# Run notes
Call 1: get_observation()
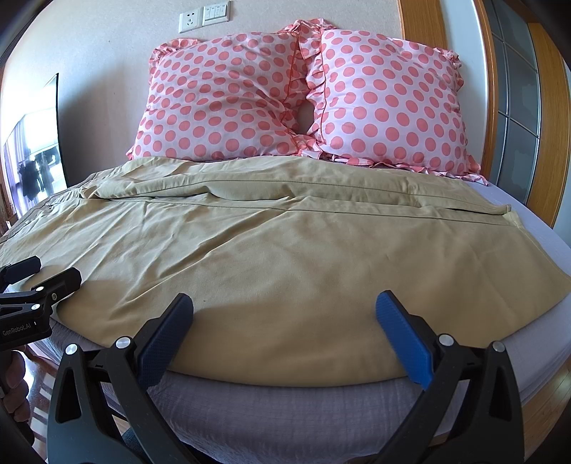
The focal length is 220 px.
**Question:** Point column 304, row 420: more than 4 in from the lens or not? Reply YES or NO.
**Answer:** NO

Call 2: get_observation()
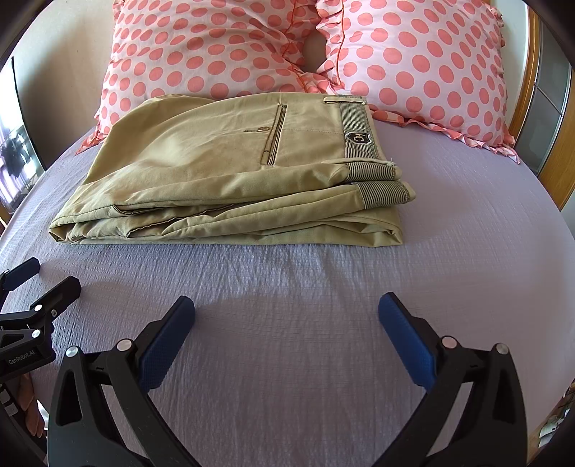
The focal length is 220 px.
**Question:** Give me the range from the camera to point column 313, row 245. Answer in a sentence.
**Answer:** From the lens, point column 313, row 245 is about 5.2 in away.

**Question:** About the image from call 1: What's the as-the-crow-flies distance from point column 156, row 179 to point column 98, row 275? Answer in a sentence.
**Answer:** The real-world distance between point column 156, row 179 and point column 98, row 275 is approximately 6.3 in.

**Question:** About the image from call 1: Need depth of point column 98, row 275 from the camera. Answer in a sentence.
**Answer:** Along the camera's viewing axis, point column 98, row 275 is 4.9 in out.

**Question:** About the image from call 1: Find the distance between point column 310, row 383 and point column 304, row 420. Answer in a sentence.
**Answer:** distance from point column 310, row 383 to point column 304, row 420 is roughly 0.7 in

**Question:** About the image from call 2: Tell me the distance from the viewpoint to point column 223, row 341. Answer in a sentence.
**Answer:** The z-distance from the camera to point column 223, row 341 is 3.8 in.

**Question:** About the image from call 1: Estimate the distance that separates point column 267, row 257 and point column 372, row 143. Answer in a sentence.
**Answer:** A string stretched from point column 267, row 257 to point column 372, row 143 would measure 13.2 in.

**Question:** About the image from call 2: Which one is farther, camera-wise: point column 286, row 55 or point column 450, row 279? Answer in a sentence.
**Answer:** Between point column 286, row 55 and point column 450, row 279, the object deeper in the scene is point column 286, row 55.

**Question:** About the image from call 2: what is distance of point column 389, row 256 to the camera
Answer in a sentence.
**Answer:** The z-distance from the camera to point column 389, row 256 is 4.9 in.

